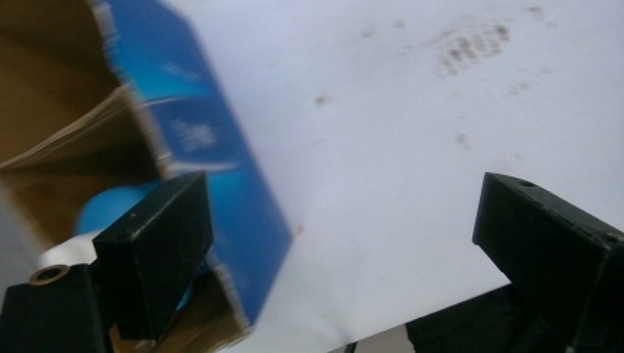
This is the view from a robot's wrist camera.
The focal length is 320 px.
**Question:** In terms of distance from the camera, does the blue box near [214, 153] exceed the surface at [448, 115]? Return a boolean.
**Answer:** False

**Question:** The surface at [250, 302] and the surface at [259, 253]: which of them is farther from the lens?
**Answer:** The surface at [259, 253]

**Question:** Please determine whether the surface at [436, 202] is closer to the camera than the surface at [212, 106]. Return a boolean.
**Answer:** False

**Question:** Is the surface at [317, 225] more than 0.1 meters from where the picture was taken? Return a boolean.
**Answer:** True

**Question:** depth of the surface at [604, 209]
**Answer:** 0.313 meters

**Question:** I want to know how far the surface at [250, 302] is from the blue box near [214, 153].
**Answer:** 0.108 meters

